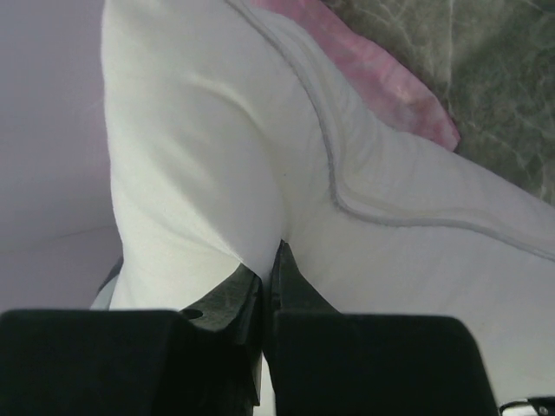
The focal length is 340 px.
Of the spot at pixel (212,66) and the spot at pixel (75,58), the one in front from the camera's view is the spot at pixel (212,66).
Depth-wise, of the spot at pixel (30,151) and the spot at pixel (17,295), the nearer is the spot at pixel (30,151).
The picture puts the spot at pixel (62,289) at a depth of 0.923 m.
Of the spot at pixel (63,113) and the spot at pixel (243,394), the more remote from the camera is the spot at pixel (63,113).
